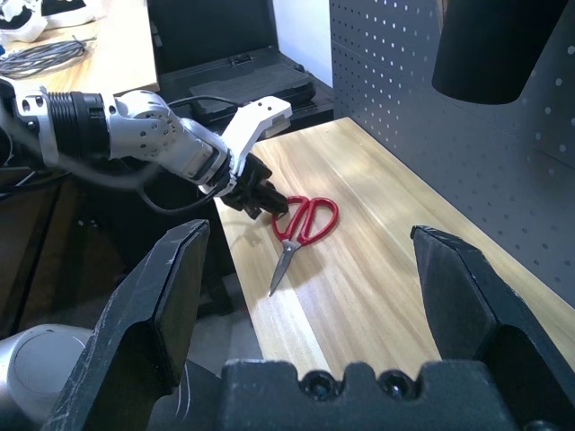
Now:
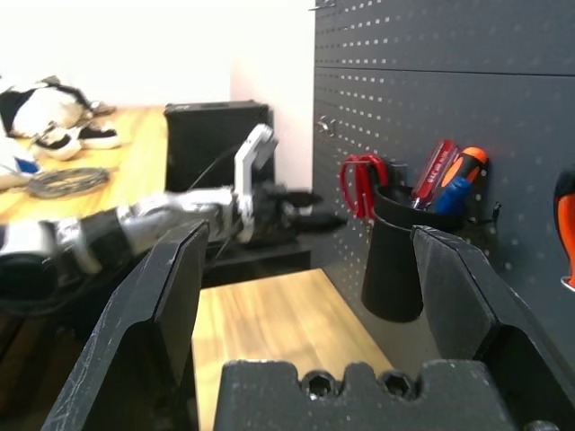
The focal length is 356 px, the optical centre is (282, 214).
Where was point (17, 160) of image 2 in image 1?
out of view
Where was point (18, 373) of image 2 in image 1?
[56, 273]
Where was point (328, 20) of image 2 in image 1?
out of view
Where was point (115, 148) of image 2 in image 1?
[88, 23]
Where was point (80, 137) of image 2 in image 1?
[44, 14]
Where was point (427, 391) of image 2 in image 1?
on the gripper
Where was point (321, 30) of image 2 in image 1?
out of view
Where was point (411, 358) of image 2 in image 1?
[476, 184]
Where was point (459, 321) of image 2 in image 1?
on the gripper
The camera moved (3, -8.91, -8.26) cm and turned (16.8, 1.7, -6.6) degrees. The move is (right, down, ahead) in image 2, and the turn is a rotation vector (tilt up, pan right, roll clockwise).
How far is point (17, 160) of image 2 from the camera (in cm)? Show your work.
In image 1: out of view, so can't triangulate
Depth ≈ 99.6 cm
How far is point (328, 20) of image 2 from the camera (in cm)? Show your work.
In image 1: out of view, so can't triangulate
Depth ≈ 59.7 cm
